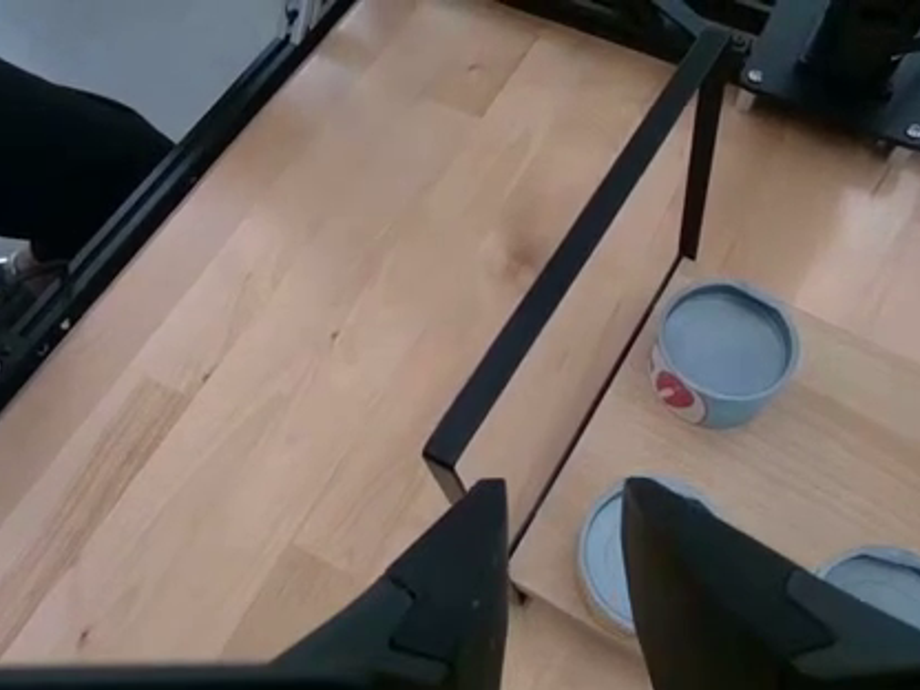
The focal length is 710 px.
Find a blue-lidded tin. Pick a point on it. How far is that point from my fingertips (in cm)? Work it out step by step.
Where the fingertips would meet: pixel (573, 519), depth ~ 10.9 cm
Blue-lidded tin: pixel (724, 357), depth ~ 33.1 cm
Ahead = object depth - fingertip depth = 33.1 - 10.9 = 22.2 cm
Right of the fingertips ~ 9.2 cm
Down from the fingertips ~ -3.8 cm
Total distance = sqrt(ahead**2 + right**2 + down**2) = sqrt(22.2**2 + 9.2**2 + (-3.8)**2) = 24.3 cm
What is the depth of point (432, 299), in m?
0.420
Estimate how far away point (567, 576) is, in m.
0.311
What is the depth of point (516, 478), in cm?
37.5
